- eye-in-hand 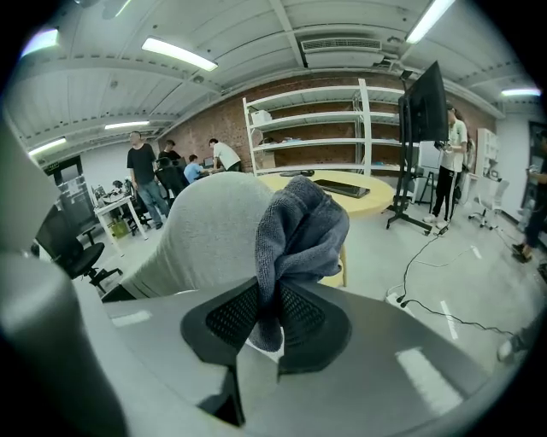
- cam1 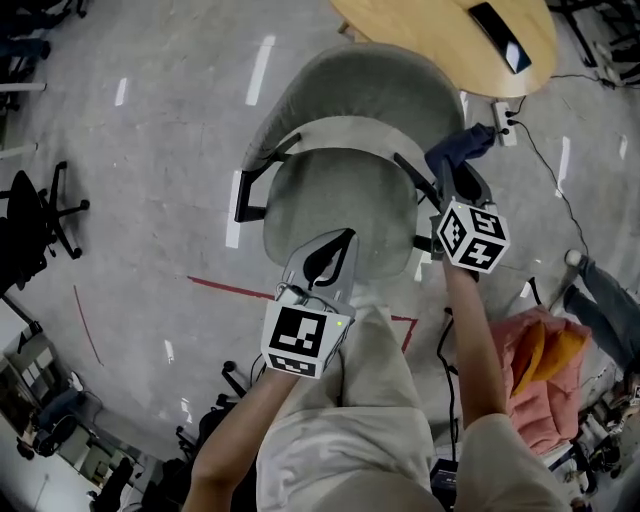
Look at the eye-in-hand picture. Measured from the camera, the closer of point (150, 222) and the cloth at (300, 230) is the cloth at (300, 230).
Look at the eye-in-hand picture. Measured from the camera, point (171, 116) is 9.8 ft away.
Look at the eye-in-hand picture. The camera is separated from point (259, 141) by 8.9 ft.
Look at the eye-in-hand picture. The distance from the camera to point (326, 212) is 0.3 ft.
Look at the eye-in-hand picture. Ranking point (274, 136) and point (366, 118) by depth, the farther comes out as point (274, 136).
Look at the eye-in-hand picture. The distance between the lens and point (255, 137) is 8.9 ft.
